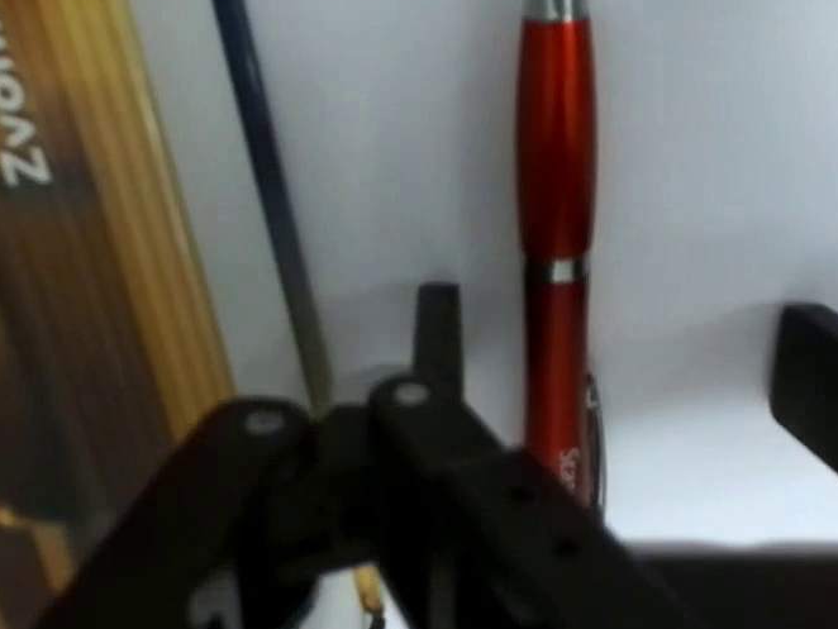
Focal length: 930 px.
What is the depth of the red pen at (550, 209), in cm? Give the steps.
Actual size ≈ 1.2 cm
Endpoints: (518, 210), (594, 209)
Size in pixels = √((594 − 518)² + (210 − 209)²) = 76 px
Distance from the camera = focal length × actual size ÷ size in pixels = 930 × 1.2 ÷ 76 = 14.7 cm
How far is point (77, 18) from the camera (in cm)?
12.1
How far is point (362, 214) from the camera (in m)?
0.165
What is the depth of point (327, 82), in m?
0.157
